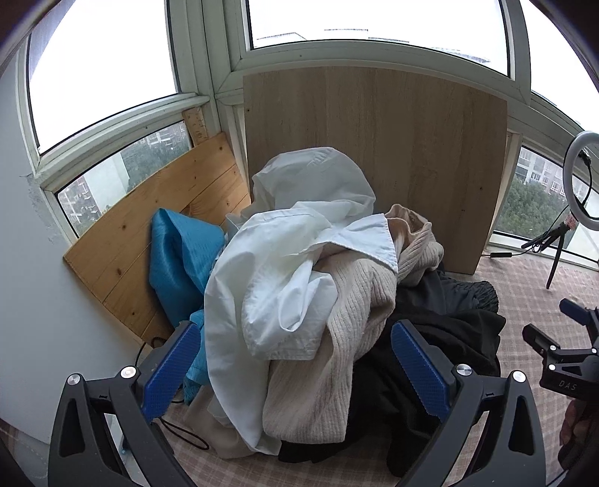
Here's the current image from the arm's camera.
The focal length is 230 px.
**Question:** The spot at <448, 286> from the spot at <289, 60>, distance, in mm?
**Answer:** 468 mm

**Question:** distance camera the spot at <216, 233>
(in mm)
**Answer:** 354 mm

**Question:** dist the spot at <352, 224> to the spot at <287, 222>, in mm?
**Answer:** 76 mm

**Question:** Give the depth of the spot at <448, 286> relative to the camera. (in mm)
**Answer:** 233 mm

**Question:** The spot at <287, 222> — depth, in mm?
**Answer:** 218 mm

